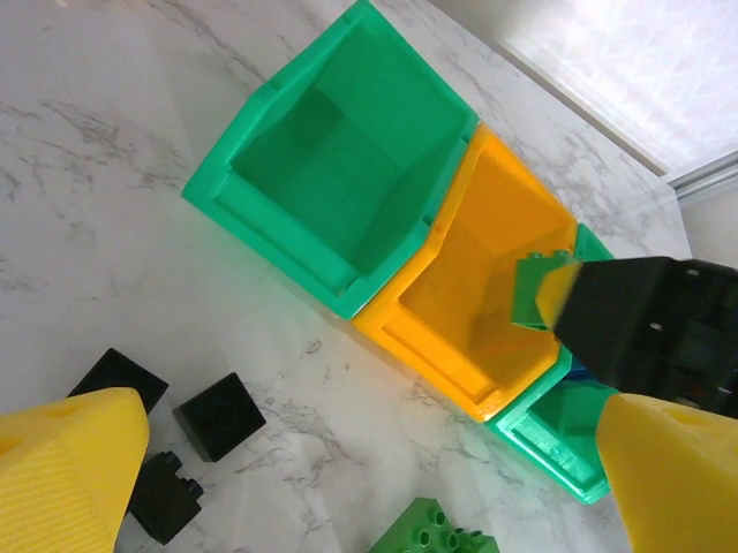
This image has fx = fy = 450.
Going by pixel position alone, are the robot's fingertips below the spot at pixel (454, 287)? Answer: Yes.
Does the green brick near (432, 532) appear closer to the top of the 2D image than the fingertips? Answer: No.
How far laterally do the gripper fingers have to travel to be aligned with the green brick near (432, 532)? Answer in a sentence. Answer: The TCP must translate sideways to align with the green brick near (432, 532), by 3.7 centimetres to the right.
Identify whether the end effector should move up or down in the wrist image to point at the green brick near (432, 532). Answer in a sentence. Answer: To line up on the green brick near (432, 532), the camera view shows the gripper should go down.
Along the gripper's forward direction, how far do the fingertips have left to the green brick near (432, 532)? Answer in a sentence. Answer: In the gripper's forward direction, the gap from the tips to the green brick near (432, 532) measures 9.0 centimetres.
